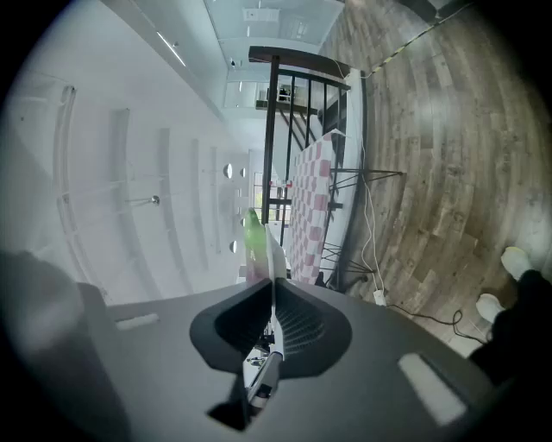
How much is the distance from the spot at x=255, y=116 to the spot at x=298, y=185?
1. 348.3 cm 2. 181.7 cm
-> 1
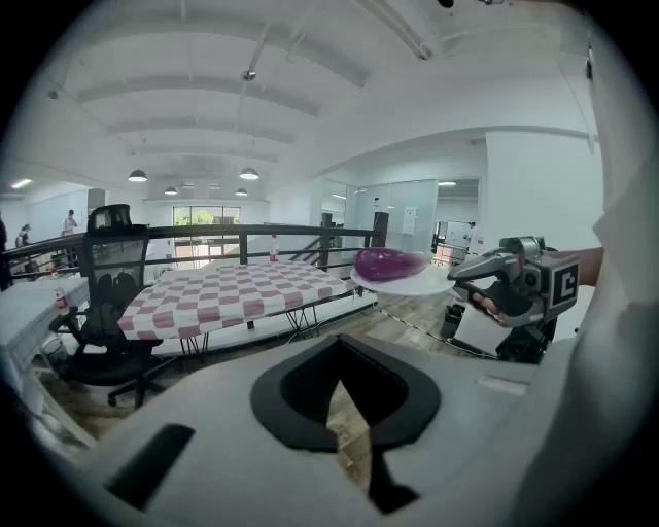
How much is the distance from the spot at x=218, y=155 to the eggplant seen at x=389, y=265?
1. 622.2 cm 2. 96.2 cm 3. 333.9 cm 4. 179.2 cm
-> 1
